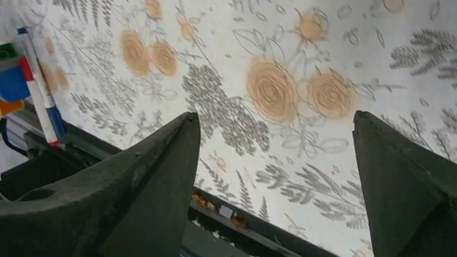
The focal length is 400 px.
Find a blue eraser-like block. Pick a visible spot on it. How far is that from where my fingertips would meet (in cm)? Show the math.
Where the fingertips would meet: pixel (275, 120), depth ≈ 14.9 cm
Blue eraser-like block: pixel (11, 91), depth ≈ 49.5 cm
Ahead = object depth − fingertip depth = 49.5 − 14.9 = 34.6 cm
Right of the fingertips ≈ -32.9 cm
Down from the fingertips ≈ 0.8 cm
Distance = √(ahead² + right² + down²) = √(34.6² + (-32.9)² + 0.8²) = 47.8 cm
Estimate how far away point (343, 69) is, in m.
0.208
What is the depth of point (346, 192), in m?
0.236
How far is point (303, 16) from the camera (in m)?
0.213
